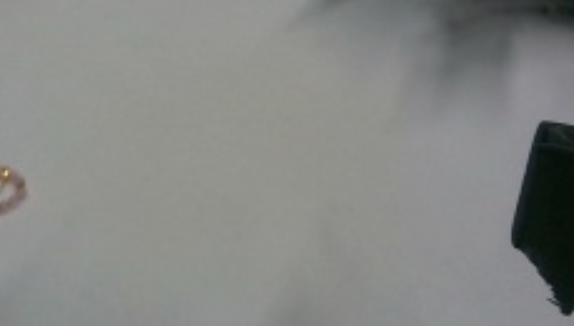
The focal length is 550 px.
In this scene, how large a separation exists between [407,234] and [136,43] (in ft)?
0.598

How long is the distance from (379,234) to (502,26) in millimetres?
222

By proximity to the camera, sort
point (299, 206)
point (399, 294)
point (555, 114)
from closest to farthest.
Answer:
point (399, 294), point (299, 206), point (555, 114)

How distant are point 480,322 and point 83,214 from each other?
0.155m

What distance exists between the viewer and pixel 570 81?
1.146ft

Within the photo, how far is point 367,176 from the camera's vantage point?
261mm

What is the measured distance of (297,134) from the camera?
273 mm

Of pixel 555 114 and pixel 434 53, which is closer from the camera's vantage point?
pixel 555 114

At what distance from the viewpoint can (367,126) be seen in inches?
11.29

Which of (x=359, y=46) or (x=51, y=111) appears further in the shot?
(x=359, y=46)

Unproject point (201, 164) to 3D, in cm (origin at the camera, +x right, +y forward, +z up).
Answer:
(-3.9, 24.8, -0.1)

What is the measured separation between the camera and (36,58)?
28.2 cm

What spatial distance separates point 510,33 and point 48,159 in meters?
0.306

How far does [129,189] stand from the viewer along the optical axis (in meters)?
0.228

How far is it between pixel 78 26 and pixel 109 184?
0.134 metres

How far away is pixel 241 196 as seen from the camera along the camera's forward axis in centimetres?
23.8

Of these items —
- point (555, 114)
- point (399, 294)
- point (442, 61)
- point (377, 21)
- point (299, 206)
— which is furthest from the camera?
point (377, 21)

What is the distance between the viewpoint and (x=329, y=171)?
10.20 inches

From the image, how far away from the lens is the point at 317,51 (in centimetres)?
33.2

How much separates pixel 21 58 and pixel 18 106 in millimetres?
43

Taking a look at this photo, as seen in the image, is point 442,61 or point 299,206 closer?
point 299,206

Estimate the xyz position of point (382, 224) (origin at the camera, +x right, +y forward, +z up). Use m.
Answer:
(0.039, 0.241, -0.025)

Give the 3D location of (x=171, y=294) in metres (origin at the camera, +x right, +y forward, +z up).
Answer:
(-0.042, 0.198, -0.048)
